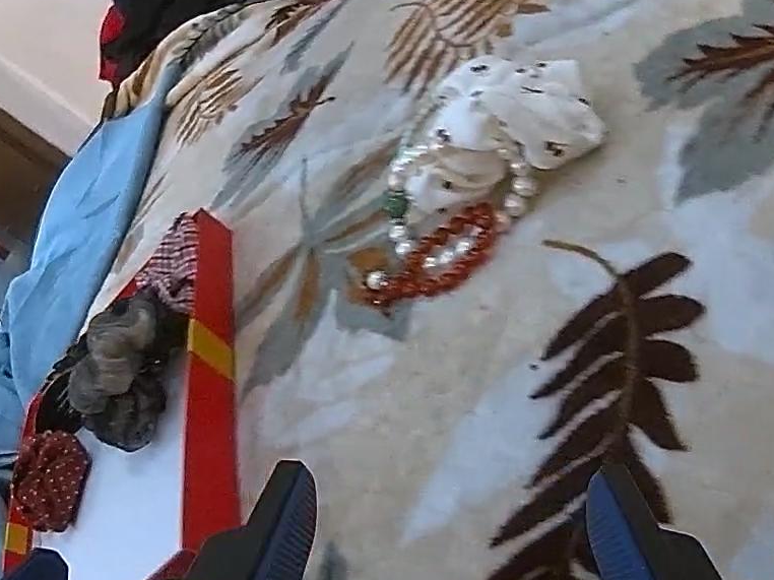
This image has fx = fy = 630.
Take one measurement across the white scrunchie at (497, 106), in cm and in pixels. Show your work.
Real span ~ 7.2 cm
Opposite edges: (416, 153), (582, 86)
Span in the image = sqrt((582 - 416)**2 + (153 - 86)**2) = 179 px
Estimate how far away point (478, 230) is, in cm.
25.0
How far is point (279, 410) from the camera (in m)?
0.278
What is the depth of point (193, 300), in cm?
32.6
